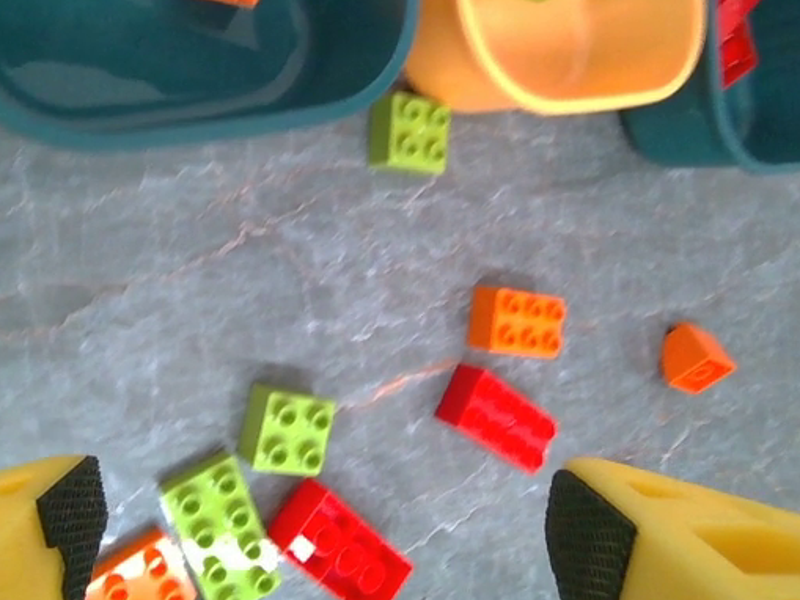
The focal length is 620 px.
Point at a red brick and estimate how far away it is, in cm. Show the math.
Position in the image: (341, 558)
Endpoints: (316, 580), (364, 520)
Span in the image = sqrt((364 - 316)^2 + (580 - 520)^2) = 77 px
Physical span: about 3.1 cm
Distance from the camera = focal length * physical span / span in the image = 620 * 3.1 / 77 = 25.0 cm
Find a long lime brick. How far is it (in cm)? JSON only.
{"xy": [217, 556], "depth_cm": 24.9}
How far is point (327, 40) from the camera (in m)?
0.256
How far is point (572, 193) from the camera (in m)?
0.362
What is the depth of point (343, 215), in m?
0.286
